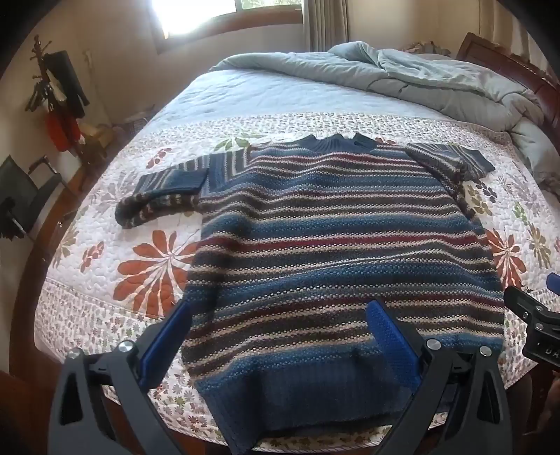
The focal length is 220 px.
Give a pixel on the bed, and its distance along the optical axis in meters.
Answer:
(315,95), 0.724 meters

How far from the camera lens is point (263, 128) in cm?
55.6

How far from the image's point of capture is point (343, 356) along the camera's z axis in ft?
0.663

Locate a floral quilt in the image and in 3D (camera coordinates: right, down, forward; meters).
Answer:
(153, 266), at (-0.193, 0.045, 0.290)

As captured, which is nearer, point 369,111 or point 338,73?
point 369,111

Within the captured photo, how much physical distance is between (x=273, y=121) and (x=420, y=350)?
0.662 meters

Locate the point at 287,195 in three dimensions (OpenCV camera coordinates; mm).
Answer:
(13, -68, 344)

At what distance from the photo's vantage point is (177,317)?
3.63 inches

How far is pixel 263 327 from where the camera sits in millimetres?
231

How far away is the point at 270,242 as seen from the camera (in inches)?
11.72

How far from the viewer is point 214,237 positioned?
0.276 metres

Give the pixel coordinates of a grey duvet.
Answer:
(438, 81)

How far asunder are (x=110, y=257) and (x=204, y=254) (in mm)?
222

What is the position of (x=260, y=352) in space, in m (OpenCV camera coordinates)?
(-0.020, 0.126, 0.211)

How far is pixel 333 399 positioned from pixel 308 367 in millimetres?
48

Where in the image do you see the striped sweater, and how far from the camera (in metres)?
(336,245), 0.284 metres

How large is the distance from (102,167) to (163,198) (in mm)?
2054

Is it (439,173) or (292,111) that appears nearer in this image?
(439,173)

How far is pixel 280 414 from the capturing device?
169 millimetres

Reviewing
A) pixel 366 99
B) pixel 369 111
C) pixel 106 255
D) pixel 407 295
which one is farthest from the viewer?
pixel 366 99

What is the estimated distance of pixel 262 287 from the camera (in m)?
0.244
